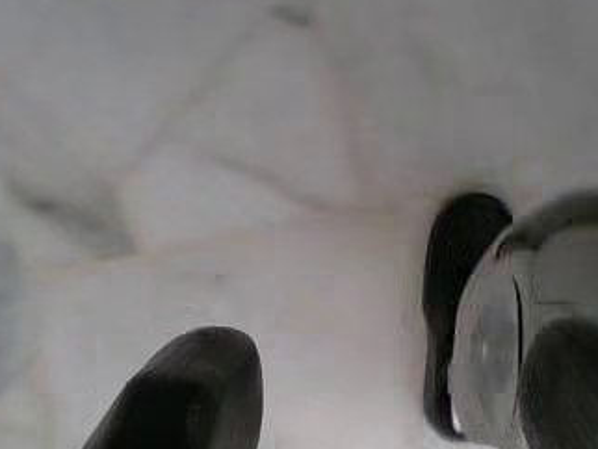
Distance of point column 487, row 41 from the lens? No need to be exact.
Answer:
62 centimeters.
What's the z-distance of point column 2, row 216 from the camera? No need to be exact.
Answer:
68 centimeters.
Tell me how far into the scene point column 448, row 179 sits, measured from the camera. No need to be exact.
Answer:
62 centimeters.
Measure how far point column 448, row 179 and point column 2, row 216 are from each other. No need to be exact.
Answer:
38 centimeters.
Point column 329, row 214 — depth? No need to be exact.
Answer:
64 centimeters.
What's the depth to point column 103, row 182? No need to be exact.
Answer:
66 centimeters.
depth of point column 435, row 52
No need to be exact.
Answer:
62 centimeters.
